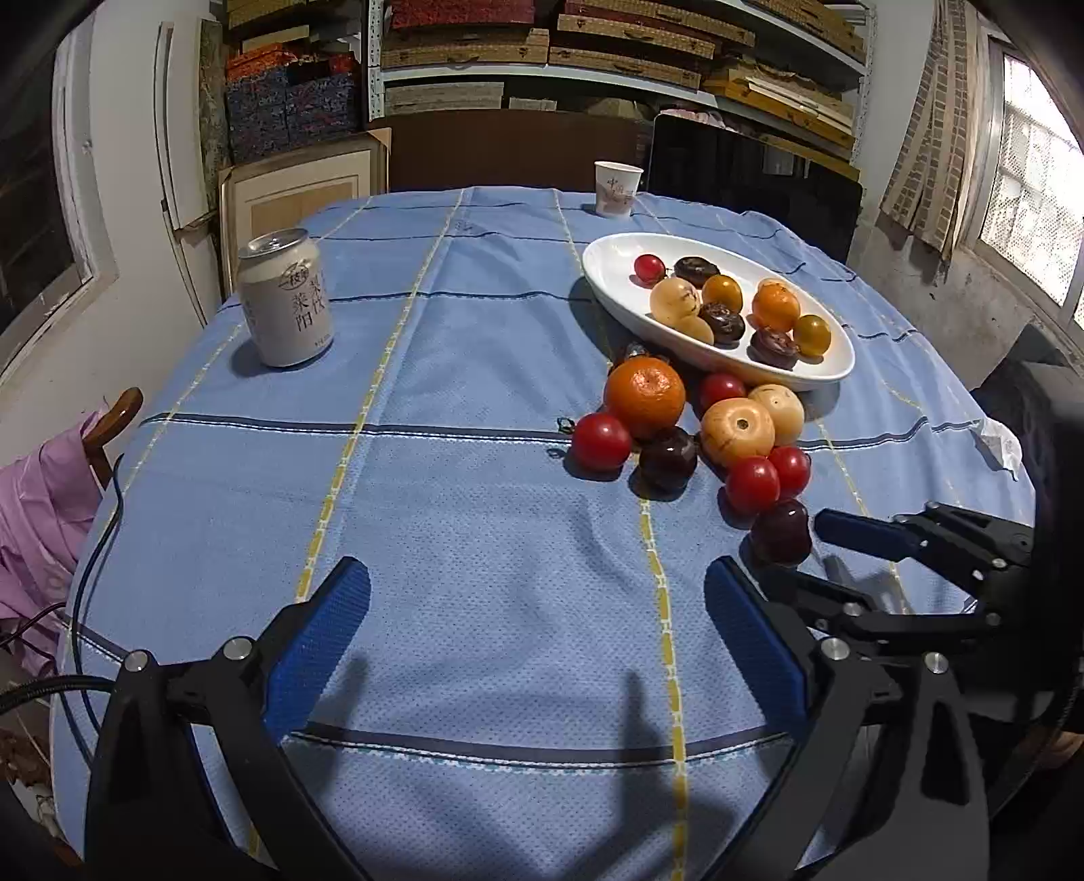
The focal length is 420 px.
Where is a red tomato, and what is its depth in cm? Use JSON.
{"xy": [600, 438], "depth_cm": 20.0}
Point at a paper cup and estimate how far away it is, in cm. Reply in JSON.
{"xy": [615, 181], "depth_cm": 50.2}
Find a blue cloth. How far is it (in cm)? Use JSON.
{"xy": [528, 705], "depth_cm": 13.2}
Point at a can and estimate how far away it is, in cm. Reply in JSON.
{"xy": [284, 295], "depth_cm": 22.1}
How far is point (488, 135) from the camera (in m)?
1.06
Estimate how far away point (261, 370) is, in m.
0.26
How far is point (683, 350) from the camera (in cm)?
24.9
